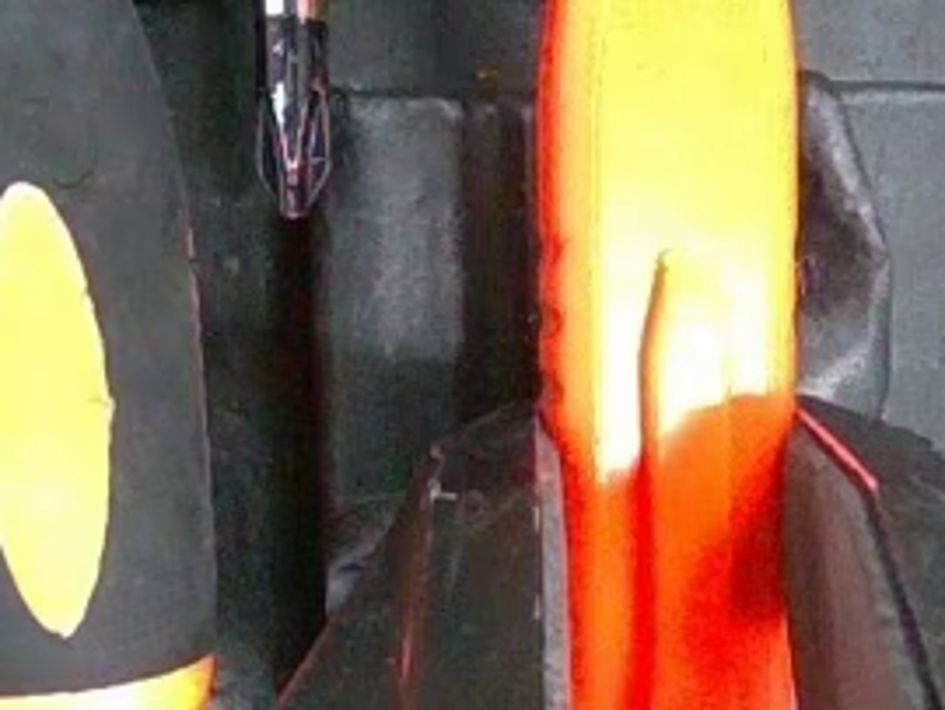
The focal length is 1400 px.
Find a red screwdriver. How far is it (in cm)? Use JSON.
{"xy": [670, 57], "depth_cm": 9.0}
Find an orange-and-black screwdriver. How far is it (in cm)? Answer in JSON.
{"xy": [40, 334], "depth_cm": 9.5}
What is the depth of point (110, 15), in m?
0.098
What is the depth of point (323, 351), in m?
0.113
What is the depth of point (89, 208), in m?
0.095
